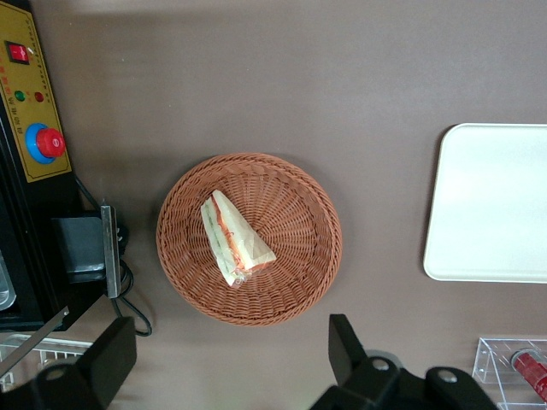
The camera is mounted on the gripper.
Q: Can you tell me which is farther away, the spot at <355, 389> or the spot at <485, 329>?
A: spot at <485, 329>
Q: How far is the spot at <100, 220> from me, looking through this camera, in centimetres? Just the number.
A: 51.3
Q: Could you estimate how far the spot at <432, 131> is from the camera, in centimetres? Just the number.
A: 51.3
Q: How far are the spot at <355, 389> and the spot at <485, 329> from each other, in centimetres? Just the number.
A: 65.8
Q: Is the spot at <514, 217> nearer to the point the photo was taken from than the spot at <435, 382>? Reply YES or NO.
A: NO
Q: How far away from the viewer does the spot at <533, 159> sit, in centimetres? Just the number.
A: 51.6
